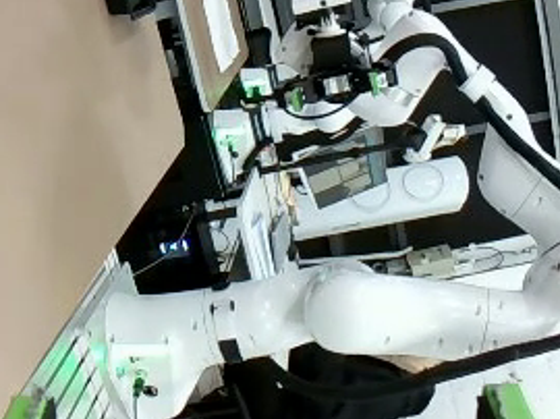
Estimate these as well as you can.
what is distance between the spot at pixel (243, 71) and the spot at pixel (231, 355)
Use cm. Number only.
188
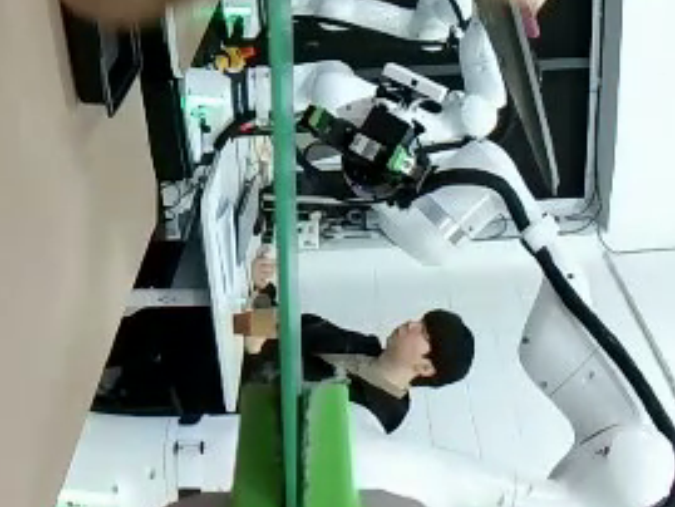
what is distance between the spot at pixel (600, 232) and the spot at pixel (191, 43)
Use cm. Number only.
374
